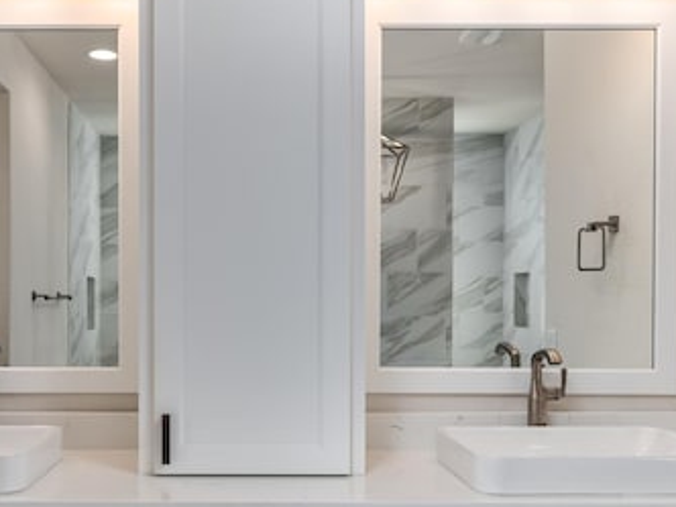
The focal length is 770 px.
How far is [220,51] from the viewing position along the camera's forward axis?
179 cm

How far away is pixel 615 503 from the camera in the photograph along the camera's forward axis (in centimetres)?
155

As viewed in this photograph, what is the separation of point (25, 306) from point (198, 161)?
0.69 m

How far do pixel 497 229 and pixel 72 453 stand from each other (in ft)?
4.22

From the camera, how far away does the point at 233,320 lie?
174cm

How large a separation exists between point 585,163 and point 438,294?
1.76 feet

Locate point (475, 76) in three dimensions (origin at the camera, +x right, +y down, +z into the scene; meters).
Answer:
(0.36, -0.47, 2.17)

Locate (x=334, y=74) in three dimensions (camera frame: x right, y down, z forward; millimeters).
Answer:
(-13, -408, 1811)

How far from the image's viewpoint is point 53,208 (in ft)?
6.67

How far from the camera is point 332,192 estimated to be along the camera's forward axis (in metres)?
1.79

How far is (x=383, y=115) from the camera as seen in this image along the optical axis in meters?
2.15

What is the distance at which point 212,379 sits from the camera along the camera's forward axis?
1.74 metres

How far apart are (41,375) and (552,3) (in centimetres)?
172

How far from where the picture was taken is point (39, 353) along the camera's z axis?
2003 mm

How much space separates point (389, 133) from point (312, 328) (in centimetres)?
65

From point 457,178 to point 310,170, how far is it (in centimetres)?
53

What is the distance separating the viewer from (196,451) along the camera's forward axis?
172cm

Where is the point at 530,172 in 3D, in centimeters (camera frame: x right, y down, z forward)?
(51, -21, 217)
